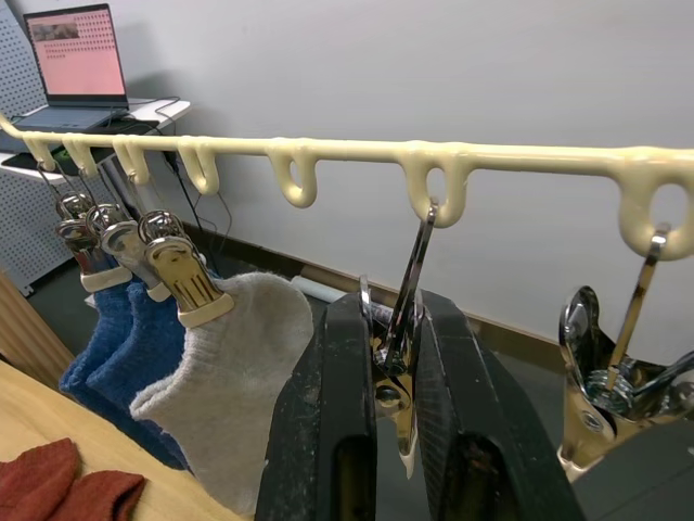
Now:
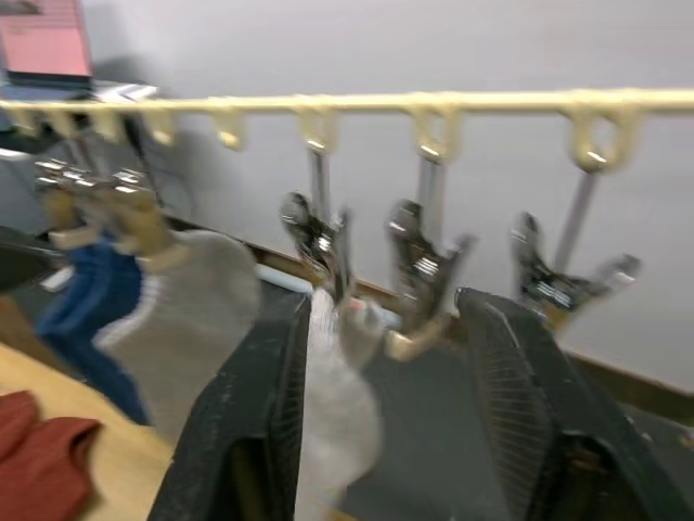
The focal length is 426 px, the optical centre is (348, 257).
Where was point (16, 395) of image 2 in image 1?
[57, 445]
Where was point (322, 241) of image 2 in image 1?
moved
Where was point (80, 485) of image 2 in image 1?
out of view
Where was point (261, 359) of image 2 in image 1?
on the gripper
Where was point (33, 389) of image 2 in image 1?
[73, 436]
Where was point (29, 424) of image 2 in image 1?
[70, 481]
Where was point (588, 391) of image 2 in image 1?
on the gripper
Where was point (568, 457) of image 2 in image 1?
on the gripper
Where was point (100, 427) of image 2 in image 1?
[145, 483]
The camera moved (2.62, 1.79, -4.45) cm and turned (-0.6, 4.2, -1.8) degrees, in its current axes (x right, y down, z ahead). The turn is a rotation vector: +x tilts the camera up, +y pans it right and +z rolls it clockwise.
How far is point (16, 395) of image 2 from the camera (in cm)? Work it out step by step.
Match in image 1: (57, 445)
Lens distortion: small
With the camera's turn undone = (57, 445) rotated by (0.6, -4.2, 1.8) degrees = (4, 440)
Parallax in y = 440 − 395 = 45 px
Pixels from centre = 440 − 257 = 183 px
Depth = (focal length × move down − pixels from centre × move ahead) / parallax = (426 × 1.79 − 183 × (-4.45)) / 45 = (762.54 − (-814.35)) / 45 = 1576.89 / 45 = 35.0 cm
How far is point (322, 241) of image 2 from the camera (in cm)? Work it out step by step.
Match in image 1: it moved, so can't triangulate
Estimated depth ≈ 27.1 cm
